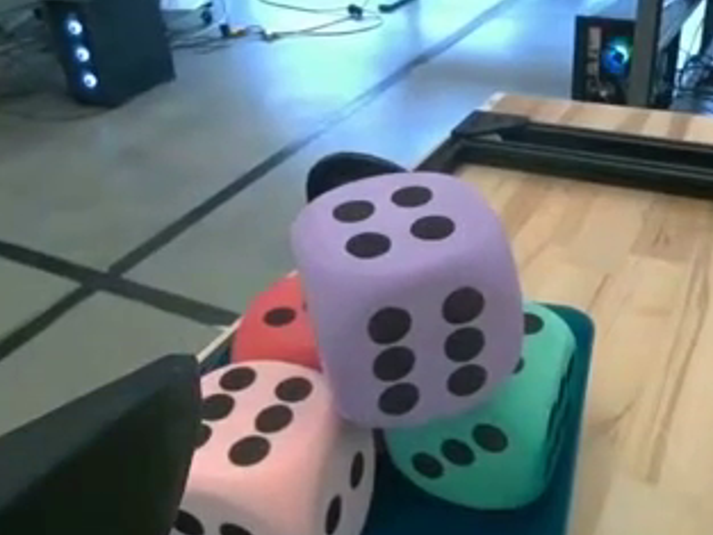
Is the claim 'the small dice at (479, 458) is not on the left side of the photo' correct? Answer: Yes.
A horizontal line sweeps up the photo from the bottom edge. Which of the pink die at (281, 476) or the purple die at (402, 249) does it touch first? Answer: The pink die.
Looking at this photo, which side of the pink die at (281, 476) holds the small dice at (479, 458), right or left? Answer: Right.
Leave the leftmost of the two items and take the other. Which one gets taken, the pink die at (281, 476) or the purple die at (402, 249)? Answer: The purple die.
